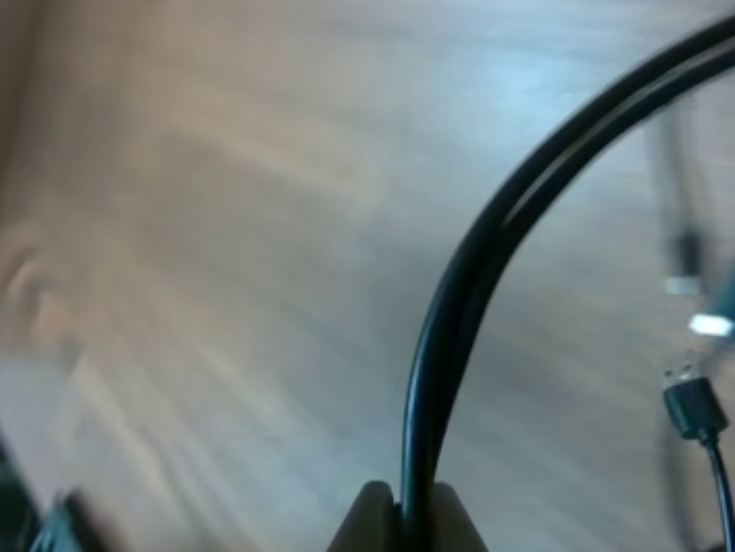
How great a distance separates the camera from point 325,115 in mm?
434

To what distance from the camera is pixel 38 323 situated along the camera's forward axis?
2.459 feet

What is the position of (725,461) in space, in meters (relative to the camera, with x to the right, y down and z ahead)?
(0.136, 0.070, 0.247)

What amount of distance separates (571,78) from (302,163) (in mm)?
194

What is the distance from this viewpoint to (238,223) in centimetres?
49.2

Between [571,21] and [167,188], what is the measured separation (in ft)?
1.23

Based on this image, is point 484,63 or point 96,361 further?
point 96,361

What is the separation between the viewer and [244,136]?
499mm

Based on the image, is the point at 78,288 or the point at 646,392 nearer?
the point at 646,392

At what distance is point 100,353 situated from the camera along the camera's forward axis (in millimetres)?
634

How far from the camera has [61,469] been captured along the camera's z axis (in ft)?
2.20

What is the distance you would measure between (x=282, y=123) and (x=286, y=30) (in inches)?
2.69

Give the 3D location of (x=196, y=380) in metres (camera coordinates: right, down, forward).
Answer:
(-0.126, 0.077, 0.514)

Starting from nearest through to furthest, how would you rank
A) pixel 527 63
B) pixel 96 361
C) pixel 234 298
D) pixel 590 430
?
pixel 590 430 → pixel 527 63 → pixel 234 298 → pixel 96 361

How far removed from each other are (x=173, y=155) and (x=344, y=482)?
318 millimetres

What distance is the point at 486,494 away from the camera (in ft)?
1.06

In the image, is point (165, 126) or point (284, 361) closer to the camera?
point (284, 361)

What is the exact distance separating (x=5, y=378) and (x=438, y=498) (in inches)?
33.19

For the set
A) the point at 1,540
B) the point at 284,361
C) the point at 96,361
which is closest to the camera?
the point at 284,361

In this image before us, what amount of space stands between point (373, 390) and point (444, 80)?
17.6cm

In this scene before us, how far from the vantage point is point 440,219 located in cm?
35.9

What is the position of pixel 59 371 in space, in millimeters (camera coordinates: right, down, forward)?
(-307, 96, 696)

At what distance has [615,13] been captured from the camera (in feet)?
0.97
